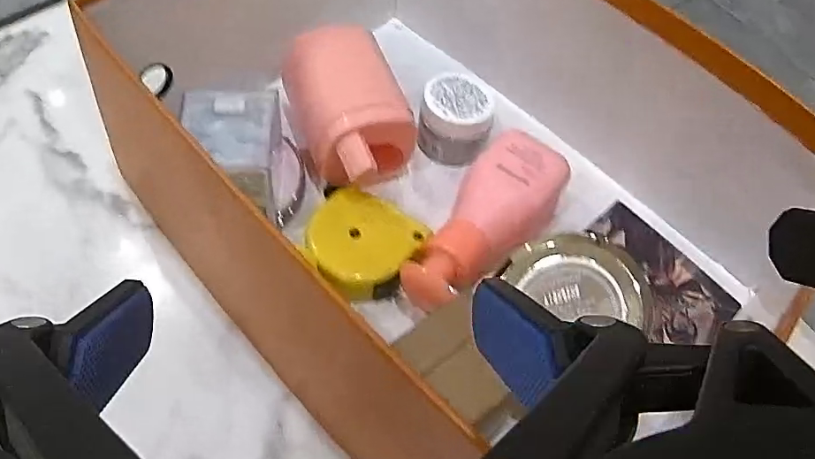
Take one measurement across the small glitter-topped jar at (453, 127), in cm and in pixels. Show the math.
Real size ≈ 5.0 cm
Edges: (446, 165), (465, 74)
Size in the image = √((465 − 446)² + (165 − 74)²) = 93 px
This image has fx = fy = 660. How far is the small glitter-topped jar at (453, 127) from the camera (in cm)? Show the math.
Distance from the camera = focal length × real size ÷ size in the image = 660 × 5.0 ÷ 93 = 35.5 cm
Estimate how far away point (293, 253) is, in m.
0.179
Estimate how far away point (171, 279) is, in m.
0.307
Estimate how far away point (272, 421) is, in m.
0.257
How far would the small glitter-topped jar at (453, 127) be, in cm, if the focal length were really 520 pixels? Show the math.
Distance from the camera = focal length × real size ÷ size in the image = 520 × 5.0 ÷ 93 = 28.0 cm
